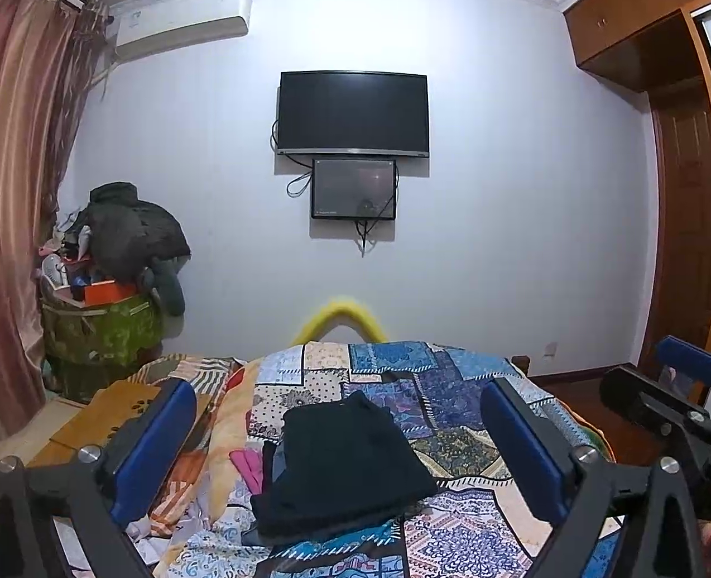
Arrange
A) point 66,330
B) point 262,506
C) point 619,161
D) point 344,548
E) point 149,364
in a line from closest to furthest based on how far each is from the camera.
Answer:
1. point 344,548
2. point 262,506
3. point 149,364
4. point 66,330
5. point 619,161

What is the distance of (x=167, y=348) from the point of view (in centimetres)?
176.0

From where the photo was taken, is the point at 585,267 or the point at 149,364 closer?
the point at 149,364

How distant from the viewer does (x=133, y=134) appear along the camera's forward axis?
150.8cm

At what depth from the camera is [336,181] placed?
1548 millimetres

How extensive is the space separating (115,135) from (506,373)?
7.324 feet

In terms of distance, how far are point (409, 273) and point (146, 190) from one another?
1503 mm

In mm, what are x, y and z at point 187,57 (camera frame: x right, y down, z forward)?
(-930, -1308, 1433)

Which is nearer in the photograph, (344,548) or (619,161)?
(344,548)

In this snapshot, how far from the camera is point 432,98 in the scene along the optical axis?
61.11 inches

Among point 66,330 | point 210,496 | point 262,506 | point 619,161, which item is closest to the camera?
point 262,506

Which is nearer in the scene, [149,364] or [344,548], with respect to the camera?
[344,548]

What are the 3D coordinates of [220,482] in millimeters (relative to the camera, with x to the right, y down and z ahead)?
(-245, 361, 527)

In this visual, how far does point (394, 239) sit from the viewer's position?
1.695 meters

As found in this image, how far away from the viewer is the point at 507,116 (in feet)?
5.193

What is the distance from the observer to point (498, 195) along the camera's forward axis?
1672 millimetres

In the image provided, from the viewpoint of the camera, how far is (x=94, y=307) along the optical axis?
1213mm

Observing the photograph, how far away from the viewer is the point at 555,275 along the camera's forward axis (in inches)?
69.98

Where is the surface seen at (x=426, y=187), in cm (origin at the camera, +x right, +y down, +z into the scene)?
(36.1, -50.5, 164.8)

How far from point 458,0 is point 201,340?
98.59 inches

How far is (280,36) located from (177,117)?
0.714 metres

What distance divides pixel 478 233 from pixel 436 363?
0.991 meters

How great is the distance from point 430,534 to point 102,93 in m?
2.498
